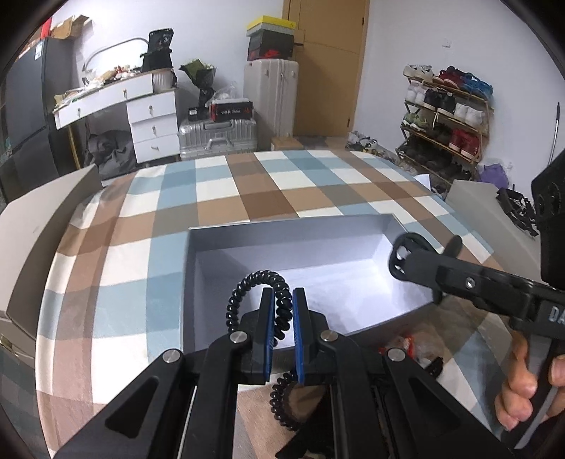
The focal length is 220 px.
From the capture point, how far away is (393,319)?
11.2 centimetres

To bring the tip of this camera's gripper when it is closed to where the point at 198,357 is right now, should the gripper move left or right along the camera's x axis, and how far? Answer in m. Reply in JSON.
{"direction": "left", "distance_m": 0.032}

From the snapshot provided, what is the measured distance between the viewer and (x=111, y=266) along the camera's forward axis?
0.192 meters

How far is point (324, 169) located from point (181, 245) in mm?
310

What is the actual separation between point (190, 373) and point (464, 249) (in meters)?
0.394

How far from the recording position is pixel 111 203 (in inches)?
10.82

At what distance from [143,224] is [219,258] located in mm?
156

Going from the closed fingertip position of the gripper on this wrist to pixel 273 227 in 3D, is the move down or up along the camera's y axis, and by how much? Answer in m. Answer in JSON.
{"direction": "up", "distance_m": 0.046}

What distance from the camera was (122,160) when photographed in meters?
1.223

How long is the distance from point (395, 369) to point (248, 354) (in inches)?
2.11

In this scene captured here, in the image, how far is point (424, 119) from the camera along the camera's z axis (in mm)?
1137

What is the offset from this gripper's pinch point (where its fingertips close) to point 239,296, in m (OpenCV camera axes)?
(-0.028, 0.001, 0.006)

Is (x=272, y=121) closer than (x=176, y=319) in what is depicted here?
No

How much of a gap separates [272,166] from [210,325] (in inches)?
12.69

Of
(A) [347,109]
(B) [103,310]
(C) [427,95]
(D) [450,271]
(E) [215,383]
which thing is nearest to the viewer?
(E) [215,383]

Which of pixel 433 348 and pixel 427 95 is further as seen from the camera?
pixel 427 95

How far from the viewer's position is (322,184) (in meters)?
0.362

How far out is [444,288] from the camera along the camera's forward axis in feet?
0.283

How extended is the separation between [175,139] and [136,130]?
0.302 meters

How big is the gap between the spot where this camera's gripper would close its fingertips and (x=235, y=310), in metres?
0.032

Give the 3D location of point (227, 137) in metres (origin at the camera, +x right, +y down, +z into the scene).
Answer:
(-0.328, -0.609, 1.146)

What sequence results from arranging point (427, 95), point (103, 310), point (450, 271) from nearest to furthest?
point (450, 271), point (103, 310), point (427, 95)

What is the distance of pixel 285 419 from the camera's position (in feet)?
0.357

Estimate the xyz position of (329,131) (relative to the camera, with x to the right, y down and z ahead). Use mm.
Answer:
(496, -1169, 2072)

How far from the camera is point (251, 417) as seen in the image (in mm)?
112

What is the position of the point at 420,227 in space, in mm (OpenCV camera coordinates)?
(217, -22, 296)

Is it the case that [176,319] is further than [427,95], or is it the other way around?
[427,95]
